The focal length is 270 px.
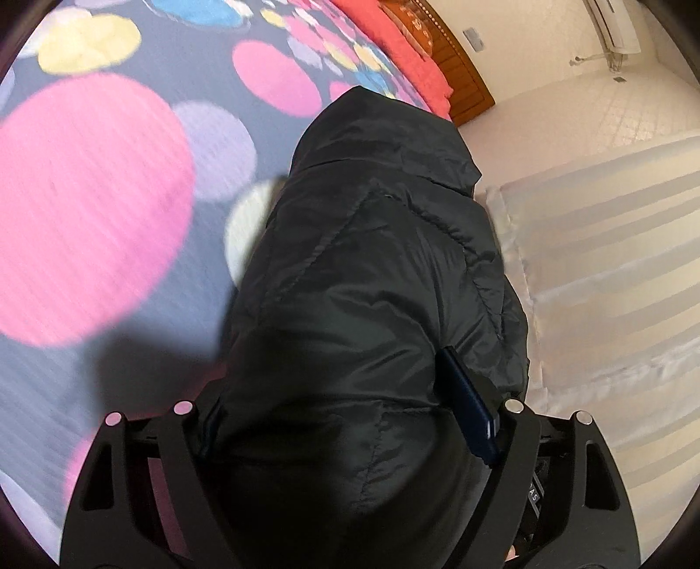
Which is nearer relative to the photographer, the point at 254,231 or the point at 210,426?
the point at 210,426

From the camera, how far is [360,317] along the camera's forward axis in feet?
0.308

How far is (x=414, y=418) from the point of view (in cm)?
9.2

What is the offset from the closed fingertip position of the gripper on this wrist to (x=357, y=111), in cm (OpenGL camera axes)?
(0.4, 13.8, -0.8)

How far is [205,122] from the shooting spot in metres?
0.151

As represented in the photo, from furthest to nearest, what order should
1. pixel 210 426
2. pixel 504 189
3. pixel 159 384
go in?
pixel 504 189 → pixel 159 384 → pixel 210 426

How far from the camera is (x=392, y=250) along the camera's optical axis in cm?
10.9

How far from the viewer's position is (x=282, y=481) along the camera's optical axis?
0.065 m

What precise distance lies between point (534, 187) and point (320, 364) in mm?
1079

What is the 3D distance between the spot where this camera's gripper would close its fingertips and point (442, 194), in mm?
98

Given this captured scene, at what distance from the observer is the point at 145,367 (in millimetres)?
96

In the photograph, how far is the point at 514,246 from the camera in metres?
0.804

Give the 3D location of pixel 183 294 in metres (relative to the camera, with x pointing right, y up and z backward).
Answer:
(-0.089, -0.006, -0.124)

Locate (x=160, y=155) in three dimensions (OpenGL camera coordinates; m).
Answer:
(-0.117, 0.079, -0.121)

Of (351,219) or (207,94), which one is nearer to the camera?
(351,219)

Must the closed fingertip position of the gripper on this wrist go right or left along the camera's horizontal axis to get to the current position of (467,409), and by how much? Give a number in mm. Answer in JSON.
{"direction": "right", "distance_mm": 40}

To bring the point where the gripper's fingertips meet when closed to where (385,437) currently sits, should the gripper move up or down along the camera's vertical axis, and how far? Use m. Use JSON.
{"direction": "down", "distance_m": 0.019}

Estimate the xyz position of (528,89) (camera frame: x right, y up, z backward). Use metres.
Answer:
(1.181, 1.294, -1.140)

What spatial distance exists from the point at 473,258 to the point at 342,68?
18.17 inches

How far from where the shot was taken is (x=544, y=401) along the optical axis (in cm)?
48.5

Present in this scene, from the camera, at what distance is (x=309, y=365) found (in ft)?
0.274

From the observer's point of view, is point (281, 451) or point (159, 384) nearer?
point (281, 451)

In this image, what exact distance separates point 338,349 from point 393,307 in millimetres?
28

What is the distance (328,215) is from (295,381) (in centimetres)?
6.7

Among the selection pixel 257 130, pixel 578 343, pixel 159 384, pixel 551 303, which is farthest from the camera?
pixel 551 303

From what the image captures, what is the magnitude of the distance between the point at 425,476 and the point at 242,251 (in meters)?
0.158

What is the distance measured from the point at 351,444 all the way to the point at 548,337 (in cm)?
76.5
